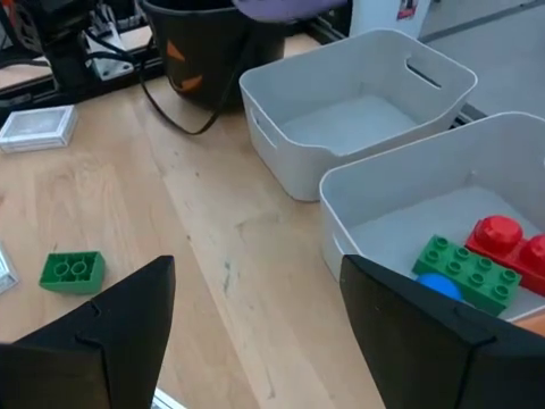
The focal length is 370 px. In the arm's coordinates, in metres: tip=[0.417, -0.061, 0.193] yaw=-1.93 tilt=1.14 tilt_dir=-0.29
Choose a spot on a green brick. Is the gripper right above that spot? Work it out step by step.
Green brick: at (488, 282)
Spot straight below the gripper: below the image
Error right in the image: about 0.163 m
Error up in the image: about 0.084 m
Image right, in the arm's axes = (cos(yaw), sin(yaw)) = (cos(-1.93), sin(-1.93)) = (-0.352, -0.936)
Image up, in the arm's axes = (-sin(yaw), cos(yaw)) = (0.936, -0.352)
Move = error right * image right + error up * image up = 0.163 * (-0.352, -0.936) + 0.084 * (0.936, -0.352) = (0.021, -0.182) m
Goal = tip + move = (0.417, -0.061) + (0.021, -0.182) = (0.438, -0.243) m
Length of the move = sqrt(0.021^2 + (-0.182)^2) = 0.183 m
Lined up (within 0.02 m)? 0.183 >= 0.02, so no
